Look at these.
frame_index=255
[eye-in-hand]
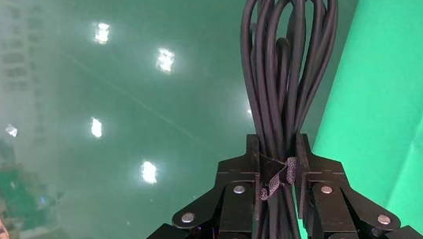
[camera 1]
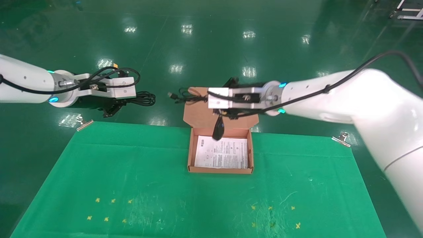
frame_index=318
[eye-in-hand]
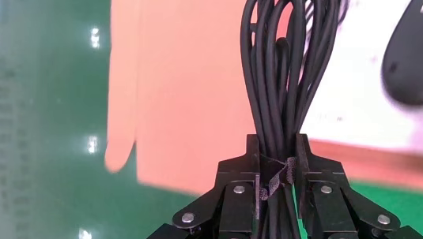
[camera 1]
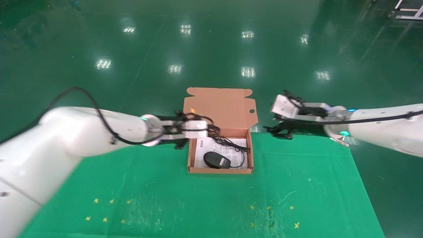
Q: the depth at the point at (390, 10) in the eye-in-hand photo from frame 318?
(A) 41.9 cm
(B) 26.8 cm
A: (B)
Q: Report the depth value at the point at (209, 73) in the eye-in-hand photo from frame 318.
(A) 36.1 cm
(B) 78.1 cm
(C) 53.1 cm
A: (A)
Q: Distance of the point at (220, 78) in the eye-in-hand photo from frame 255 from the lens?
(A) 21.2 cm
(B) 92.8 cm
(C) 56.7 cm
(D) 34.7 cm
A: (C)
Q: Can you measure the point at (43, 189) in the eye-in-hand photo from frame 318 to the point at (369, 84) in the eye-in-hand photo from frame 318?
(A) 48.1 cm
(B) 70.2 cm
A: (B)
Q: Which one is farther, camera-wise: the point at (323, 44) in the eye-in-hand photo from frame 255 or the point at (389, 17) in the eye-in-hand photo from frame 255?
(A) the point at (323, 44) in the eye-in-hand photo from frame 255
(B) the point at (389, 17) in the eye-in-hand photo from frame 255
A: (B)
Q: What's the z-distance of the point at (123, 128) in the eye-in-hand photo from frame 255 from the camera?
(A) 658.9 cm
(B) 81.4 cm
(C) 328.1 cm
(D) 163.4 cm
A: (B)
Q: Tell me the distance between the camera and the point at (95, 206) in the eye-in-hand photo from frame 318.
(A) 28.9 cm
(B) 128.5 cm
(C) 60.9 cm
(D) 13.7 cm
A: (C)
